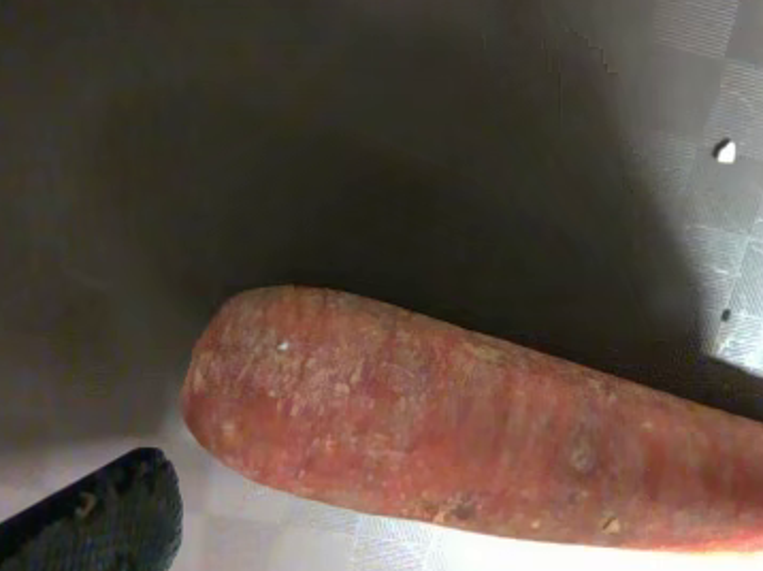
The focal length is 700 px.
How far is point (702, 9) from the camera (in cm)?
10.1
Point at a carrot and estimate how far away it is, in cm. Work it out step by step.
Position in the image: (369, 408)
Edge pixels: (476, 529), (522, 347)
Apparent span = √((522 − 476)² + (529 − 347)²) = 188 px
Actual span ≈ 2.5 cm
Depth = focal length × actual span ÷ apparent span = 700 × 2.5 ÷ 188 = 9.3 cm
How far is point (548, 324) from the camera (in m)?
0.11
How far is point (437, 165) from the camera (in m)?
0.10
